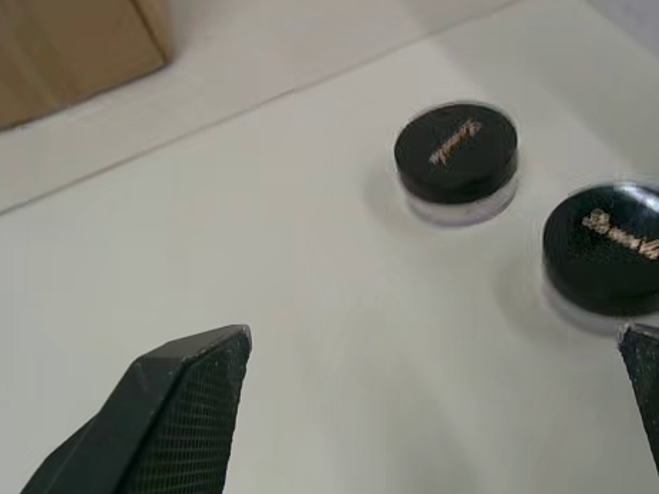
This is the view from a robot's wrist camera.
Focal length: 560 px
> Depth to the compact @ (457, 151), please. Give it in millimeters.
231 mm
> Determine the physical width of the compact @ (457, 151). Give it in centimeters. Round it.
5 cm
